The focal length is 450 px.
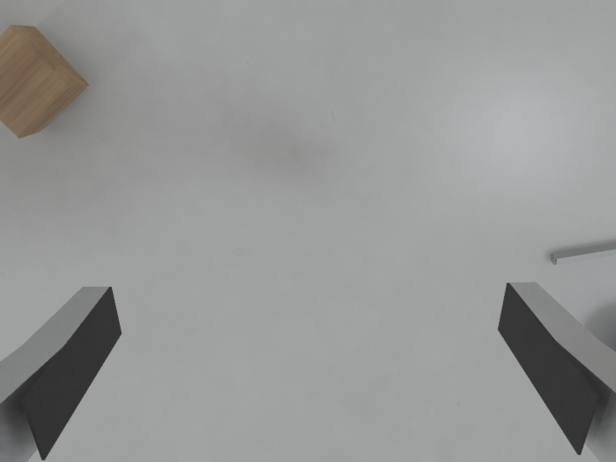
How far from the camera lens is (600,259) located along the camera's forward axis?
8.52 inches

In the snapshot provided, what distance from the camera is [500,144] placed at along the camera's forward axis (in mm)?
195

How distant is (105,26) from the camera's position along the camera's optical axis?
0.17 meters

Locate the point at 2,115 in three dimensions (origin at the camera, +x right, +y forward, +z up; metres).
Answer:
(-0.116, 0.171, 0.044)

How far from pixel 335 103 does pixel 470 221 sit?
8.3cm

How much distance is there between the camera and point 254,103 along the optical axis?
0.19 meters

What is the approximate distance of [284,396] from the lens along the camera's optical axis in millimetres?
246

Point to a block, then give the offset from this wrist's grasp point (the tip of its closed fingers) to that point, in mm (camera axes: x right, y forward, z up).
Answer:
(33, 80), offset (-102, 49, 76)

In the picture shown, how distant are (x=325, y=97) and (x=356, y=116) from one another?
1.5cm

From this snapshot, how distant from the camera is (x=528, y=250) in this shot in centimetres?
21.4

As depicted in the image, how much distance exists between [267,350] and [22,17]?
18.0 cm

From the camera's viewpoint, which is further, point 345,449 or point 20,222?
point 345,449

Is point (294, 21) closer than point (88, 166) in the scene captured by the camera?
Yes

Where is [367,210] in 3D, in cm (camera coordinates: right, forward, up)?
(2.7, 20.5, 1.0)

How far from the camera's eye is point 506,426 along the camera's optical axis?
0.839ft

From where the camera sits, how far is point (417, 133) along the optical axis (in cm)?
19.3

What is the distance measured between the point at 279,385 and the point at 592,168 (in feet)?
0.60
